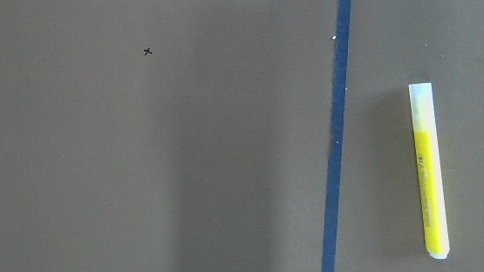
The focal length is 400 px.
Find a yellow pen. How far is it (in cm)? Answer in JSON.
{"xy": [436, 235], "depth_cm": 30.3}
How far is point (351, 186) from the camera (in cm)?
32.5
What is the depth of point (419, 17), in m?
0.312
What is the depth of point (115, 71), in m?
0.370
